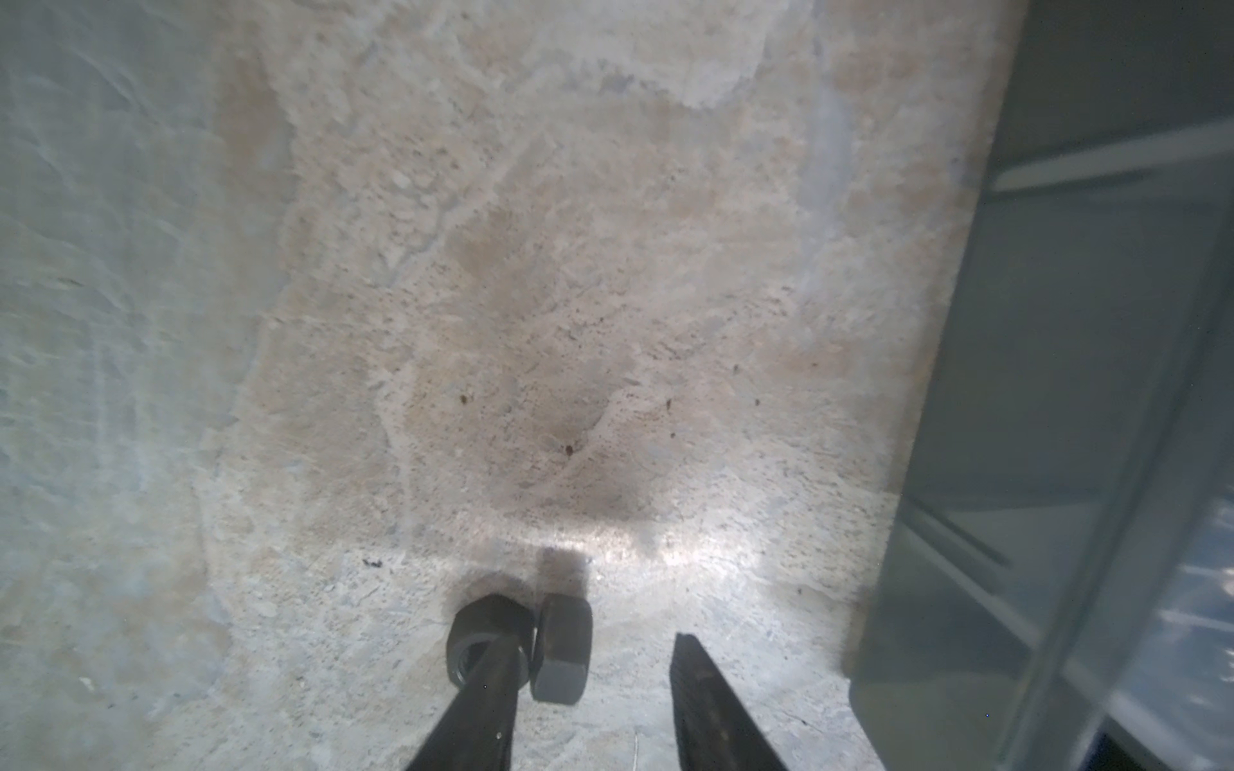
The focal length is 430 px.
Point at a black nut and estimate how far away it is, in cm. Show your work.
Location: (563, 635)
Opposite edges: (535, 645), (590, 653)
Size in the image = sqrt((590 - 535)**2 + (653 - 645)**2) = 56 px
True size ~ 1.3 cm
Distance = focal length * true size / size in the image = 430 * 1.3 / 56 = 10.0 cm
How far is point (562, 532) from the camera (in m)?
0.111
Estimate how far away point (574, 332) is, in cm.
9.6
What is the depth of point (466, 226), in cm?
8.9
